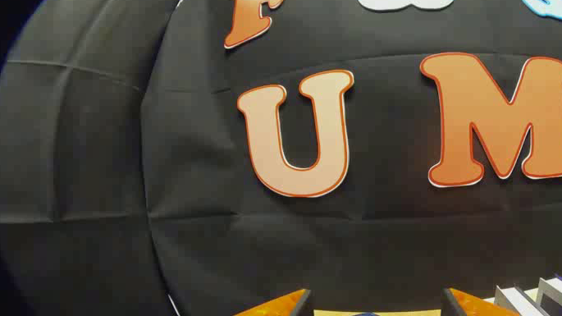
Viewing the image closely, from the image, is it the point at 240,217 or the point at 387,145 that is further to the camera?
the point at 240,217

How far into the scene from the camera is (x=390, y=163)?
1.749 ft

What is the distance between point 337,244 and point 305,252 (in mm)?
97

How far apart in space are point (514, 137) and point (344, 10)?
1.818 ft

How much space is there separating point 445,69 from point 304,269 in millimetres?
665

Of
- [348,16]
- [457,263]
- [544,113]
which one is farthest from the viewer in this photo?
[348,16]

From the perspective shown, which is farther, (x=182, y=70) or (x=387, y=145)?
(x=182, y=70)

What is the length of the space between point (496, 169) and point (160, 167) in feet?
2.840

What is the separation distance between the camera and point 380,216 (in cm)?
54.4

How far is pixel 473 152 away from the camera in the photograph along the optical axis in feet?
1.437

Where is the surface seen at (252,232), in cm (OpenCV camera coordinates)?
(-9.0, 23.0, 71.0)

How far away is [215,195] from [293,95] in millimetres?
376

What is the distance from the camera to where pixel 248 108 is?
27.66 inches

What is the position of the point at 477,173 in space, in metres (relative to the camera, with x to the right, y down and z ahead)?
(0.403, 0.035, 0.434)

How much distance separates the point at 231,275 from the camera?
2.384 feet

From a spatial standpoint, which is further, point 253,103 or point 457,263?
point 253,103

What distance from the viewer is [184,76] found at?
75.6cm

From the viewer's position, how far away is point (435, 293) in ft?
1.632

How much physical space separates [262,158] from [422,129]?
0.404m

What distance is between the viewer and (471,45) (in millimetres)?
424

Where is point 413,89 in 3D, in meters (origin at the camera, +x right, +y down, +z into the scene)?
(0.277, -0.178, 0.502)

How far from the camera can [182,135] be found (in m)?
0.733

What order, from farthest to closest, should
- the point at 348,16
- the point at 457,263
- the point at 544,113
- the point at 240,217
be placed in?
the point at 240,217 > the point at 348,16 > the point at 457,263 > the point at 544,113
